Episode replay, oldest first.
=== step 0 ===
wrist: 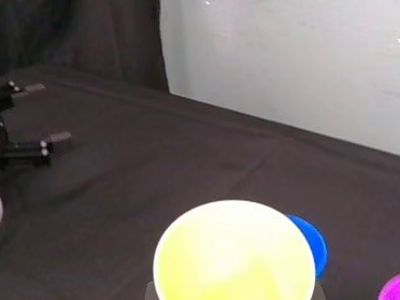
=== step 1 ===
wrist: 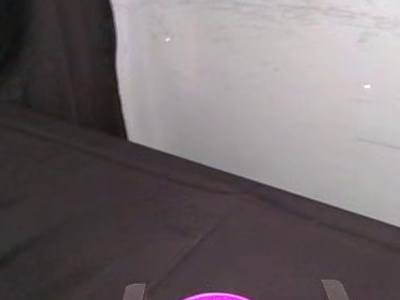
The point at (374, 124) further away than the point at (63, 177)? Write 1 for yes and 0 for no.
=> 1
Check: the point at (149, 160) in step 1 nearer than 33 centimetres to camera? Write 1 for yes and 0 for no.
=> 0
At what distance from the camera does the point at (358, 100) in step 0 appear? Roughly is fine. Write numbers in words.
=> seventy-seven centimetres
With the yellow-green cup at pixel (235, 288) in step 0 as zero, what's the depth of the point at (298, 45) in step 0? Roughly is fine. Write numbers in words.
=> sixty-two centimetres
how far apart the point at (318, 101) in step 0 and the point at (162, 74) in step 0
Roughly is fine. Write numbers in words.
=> thirty-three centimetres
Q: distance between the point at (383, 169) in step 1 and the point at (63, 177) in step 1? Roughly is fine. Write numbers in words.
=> forty-nine centimetres
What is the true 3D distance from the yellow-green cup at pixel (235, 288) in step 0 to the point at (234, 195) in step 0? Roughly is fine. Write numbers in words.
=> twenty-six centimetres
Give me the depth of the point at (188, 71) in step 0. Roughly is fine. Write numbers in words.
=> one hundred three centimetres
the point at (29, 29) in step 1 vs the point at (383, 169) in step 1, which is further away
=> the point at (29, 29) in step 1
